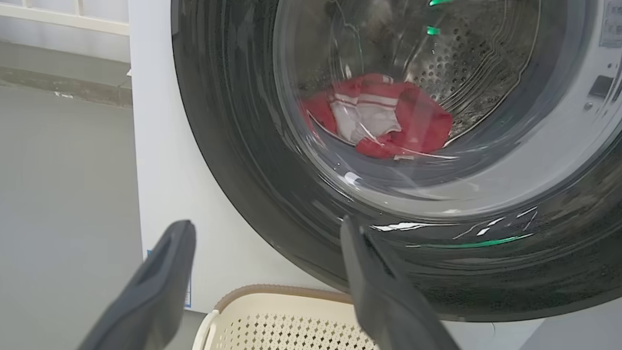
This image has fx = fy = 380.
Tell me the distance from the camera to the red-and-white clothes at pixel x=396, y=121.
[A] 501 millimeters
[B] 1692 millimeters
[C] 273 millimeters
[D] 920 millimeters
[A] 501 millimeters

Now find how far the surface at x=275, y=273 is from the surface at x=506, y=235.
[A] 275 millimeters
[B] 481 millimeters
[A] 275 millimeters

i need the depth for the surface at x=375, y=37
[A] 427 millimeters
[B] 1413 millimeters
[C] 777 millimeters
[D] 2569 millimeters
[A] 427 millimeters

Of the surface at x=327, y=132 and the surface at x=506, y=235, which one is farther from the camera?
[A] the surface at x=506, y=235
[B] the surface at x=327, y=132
[B] the surface at x=327, y=132

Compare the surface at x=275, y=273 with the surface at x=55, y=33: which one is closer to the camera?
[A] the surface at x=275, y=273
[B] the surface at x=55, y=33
[A] the surface at x=275, y=273

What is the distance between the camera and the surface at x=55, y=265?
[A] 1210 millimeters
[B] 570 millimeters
[B] 570 millimeters

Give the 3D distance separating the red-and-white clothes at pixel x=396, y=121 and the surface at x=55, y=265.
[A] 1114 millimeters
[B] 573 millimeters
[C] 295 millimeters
[B] 573 millimeters

